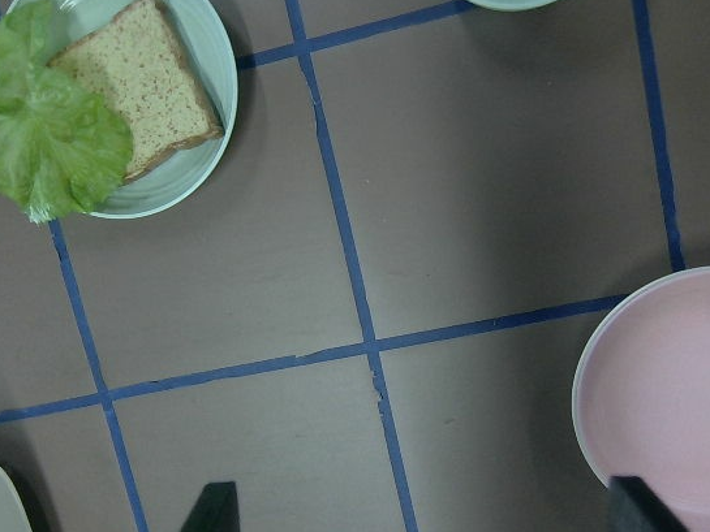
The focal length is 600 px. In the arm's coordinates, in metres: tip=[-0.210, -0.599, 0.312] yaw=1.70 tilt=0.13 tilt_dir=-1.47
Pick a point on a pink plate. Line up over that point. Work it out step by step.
Pink plate: pixel (679, 394)
Going straight down, the gripper lands at: (442, 303)
Error right in the image: about 0.180 m
Error up in the image: about -0.070 m
Image right, in the arm's axes = (cos(yaw), sin(yaw)) = (cos(1.70), sin(1.70)) = (-0.129, 0.992)
Image up, in the arm's axes = (-sin(yaw), cos(yaw)) = (-0.992, -0.129)
Move = error right * image right + error up * image up = 0.180 * (-0.129, 0.992) + (-0.070) * (-0.992, -0.129) = (0.046, 0.188) m
Target = tip + move = (-0.210, -0.599) + (0.046, 0.188) = (-0.164, -0.411) m
Distance to move = sqrt(0.046^2 + 0.188^2) = 0.194 m
Lined up to begin with (within 0.02 m)? 0.194 >= 0.02, so no
